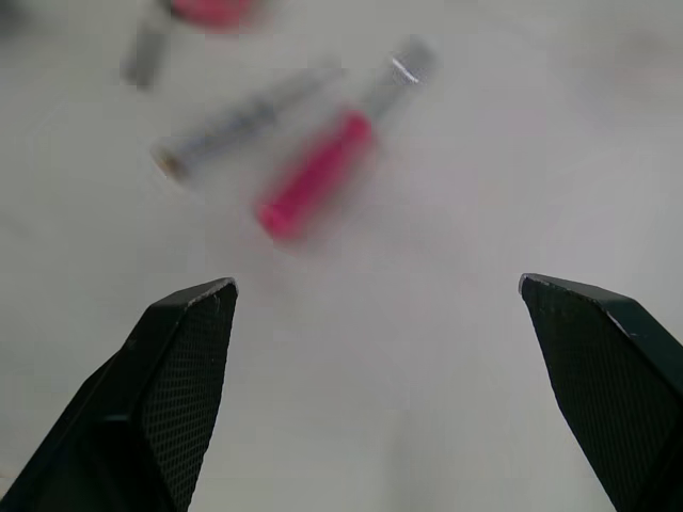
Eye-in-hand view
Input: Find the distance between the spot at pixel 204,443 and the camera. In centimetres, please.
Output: Roughly 7.6 cm.
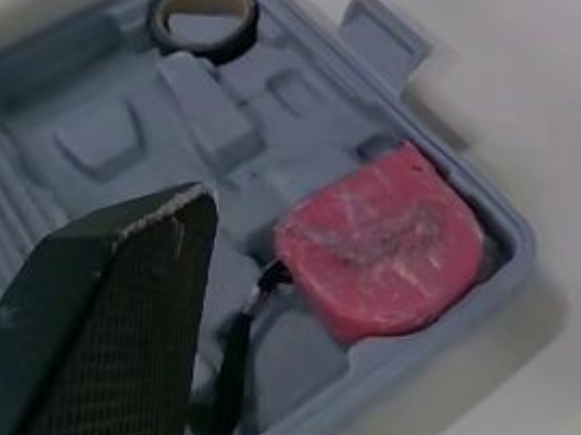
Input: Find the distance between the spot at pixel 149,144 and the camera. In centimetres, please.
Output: Roughly 31.0 cm.
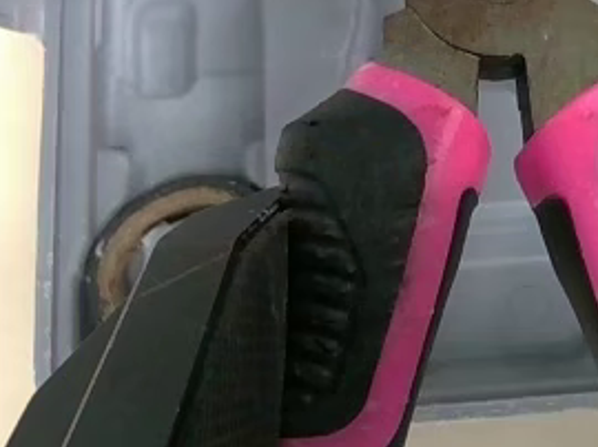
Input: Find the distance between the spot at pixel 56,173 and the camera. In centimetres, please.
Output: Roughly 18.0 cm.
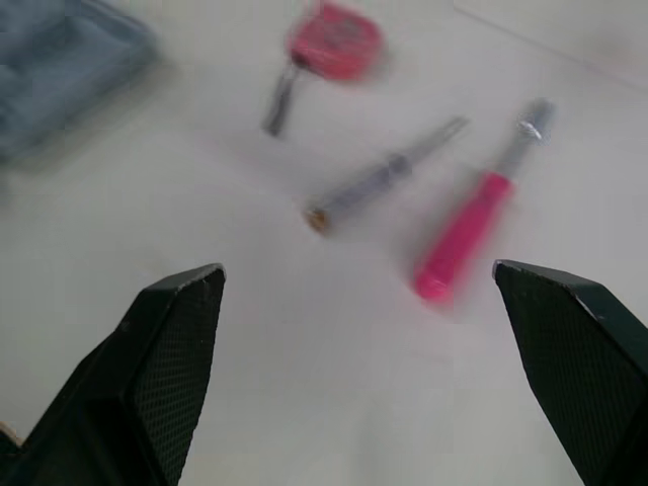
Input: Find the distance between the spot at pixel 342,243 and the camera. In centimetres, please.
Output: Roughly 20.7 cm.
